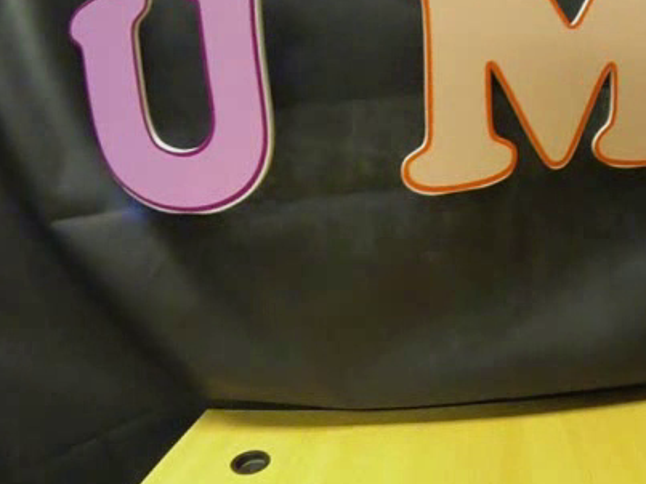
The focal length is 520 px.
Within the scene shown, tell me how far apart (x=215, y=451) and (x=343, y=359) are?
222 millimetres

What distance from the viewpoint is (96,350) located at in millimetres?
613

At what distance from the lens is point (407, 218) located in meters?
0.50

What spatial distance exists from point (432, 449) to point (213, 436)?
0.29 meters

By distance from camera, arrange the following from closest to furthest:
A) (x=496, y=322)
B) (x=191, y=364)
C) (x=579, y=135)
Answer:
(x=579, y=135) < (x=496, y=322) < (x=191, y=364)

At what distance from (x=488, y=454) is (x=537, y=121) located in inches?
15.40

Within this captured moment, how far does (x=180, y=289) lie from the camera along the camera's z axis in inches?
22.31

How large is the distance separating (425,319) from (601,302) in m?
0.19

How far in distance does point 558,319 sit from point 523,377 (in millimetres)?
87

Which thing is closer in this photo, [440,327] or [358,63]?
[358,63]

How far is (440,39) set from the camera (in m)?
0.45

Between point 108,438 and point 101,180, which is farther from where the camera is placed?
point 108,438

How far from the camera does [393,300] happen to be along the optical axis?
1.723 ft

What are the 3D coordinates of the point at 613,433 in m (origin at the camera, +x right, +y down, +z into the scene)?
(0.293, 0.234, 0.441)

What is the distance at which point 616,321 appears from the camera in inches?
18.77

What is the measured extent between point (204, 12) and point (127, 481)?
64.1cm

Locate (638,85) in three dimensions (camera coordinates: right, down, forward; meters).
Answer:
(0.297, -0.189, 0.421)

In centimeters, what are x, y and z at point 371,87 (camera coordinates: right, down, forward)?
(3.6, -16.5, 46.8)

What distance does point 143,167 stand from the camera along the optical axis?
1.692 ft

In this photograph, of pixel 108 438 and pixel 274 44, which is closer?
pixel 274 44

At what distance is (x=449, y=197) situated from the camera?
19.08 inches

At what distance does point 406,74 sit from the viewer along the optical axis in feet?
1.51

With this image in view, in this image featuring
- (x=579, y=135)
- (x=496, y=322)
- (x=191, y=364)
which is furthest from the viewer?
(x=191, y=364)
